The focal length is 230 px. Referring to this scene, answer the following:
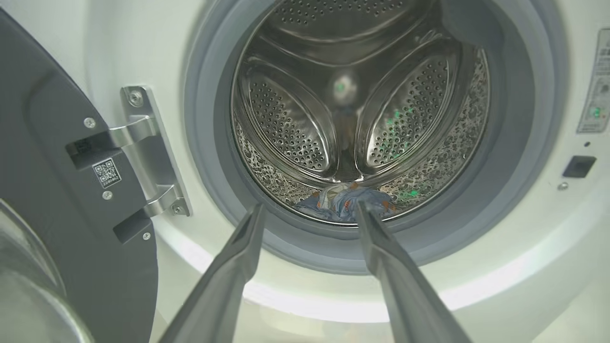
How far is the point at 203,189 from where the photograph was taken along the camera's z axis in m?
0.26

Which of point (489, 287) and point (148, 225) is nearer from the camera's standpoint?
point (148, 225)

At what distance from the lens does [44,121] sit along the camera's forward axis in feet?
0.47

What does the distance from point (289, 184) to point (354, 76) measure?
0.965ft

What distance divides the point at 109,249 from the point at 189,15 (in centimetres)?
19.8

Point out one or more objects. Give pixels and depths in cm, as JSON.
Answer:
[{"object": "drum", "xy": [295, 119], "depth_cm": 59.4}, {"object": "door", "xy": [53, 200], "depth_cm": 15.1}]

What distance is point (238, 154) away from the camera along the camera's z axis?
0.31m

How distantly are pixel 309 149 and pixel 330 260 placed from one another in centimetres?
39.1

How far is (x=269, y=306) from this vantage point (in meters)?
0.31

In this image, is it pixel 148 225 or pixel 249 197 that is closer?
pixel 148 225

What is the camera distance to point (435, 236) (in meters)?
0.29

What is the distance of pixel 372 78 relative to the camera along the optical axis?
51.1 centimetres

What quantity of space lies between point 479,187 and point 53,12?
0.42m

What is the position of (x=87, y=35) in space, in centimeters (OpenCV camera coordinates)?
(-16.9, -11.2, 17.3)

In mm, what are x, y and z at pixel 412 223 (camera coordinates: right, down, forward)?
(150, 61, 328)

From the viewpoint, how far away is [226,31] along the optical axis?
0.17 m

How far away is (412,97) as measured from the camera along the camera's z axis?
0.53 metres

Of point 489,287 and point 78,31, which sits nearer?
point 78,31
